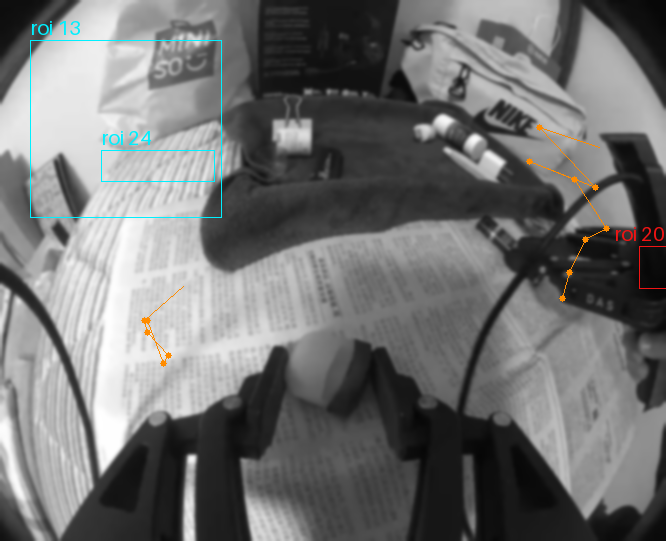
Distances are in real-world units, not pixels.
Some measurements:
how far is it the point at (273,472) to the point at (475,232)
22.4 centimetres.
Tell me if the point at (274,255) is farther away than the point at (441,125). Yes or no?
No.
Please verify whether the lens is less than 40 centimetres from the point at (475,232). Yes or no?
Yes.
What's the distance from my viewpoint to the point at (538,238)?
16.5 centimetres.
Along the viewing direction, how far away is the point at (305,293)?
14.7 centimetres.
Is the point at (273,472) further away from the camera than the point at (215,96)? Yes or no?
No.
